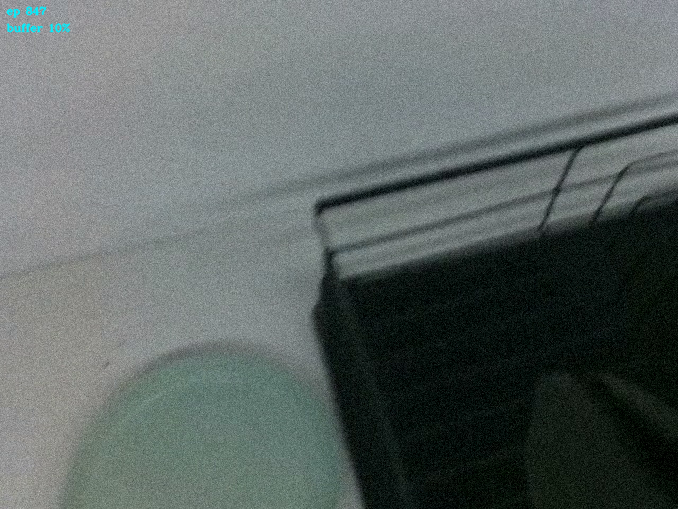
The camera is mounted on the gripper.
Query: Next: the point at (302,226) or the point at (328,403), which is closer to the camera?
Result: the point at (328,403)
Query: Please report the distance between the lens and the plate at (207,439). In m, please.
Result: 0.477 m
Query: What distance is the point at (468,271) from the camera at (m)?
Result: 0.555 m
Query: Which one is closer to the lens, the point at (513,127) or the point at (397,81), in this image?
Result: the point at (397,81)
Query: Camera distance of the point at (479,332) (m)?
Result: 0.524 m
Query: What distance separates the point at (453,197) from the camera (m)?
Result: 0.601 m
